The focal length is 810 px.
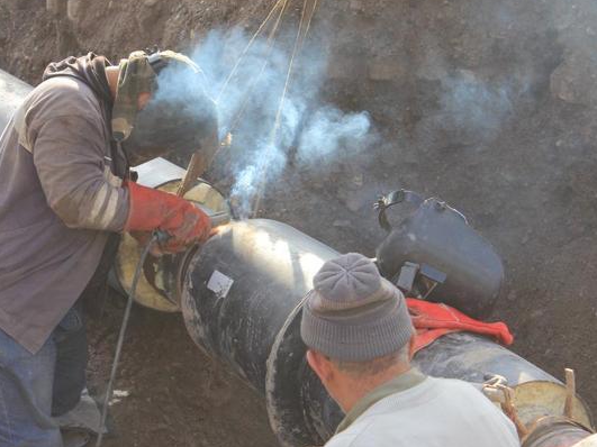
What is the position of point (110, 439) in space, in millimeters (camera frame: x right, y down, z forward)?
(-959, 1106, 4107)

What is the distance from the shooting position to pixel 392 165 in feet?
15.5

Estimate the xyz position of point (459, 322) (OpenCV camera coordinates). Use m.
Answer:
(0.58, 0.36, 2.96)

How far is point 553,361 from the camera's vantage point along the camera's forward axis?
3.97 m

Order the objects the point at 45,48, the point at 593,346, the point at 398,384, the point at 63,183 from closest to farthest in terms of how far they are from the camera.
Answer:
the point at 398,384, the point at 63,183, the point at 593,346, the point at 45,48

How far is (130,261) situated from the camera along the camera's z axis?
4.08 m

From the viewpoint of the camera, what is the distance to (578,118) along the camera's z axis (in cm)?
438

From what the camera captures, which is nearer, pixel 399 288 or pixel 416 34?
pixel 399 288

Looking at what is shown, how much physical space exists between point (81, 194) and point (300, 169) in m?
2.13

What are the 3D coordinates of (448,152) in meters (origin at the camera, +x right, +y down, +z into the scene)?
(0.85, -0.41, 4.67)

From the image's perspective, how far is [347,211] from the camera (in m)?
4.73

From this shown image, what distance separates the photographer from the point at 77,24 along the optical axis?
19.5 feet

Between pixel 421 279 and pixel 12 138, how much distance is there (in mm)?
1661

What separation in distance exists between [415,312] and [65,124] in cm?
144

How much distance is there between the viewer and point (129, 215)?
10.1 ft

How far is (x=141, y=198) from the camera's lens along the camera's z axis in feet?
10.2

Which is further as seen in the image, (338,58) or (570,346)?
(338,58)

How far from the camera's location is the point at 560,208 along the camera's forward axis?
4347 mm

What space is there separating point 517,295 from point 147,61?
2305mm

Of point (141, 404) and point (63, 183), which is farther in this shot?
point (141, 404)

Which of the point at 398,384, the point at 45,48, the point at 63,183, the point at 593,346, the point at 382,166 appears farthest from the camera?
the point at 45,48

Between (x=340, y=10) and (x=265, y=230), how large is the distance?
1.89 m

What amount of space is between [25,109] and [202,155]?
2.73 feet
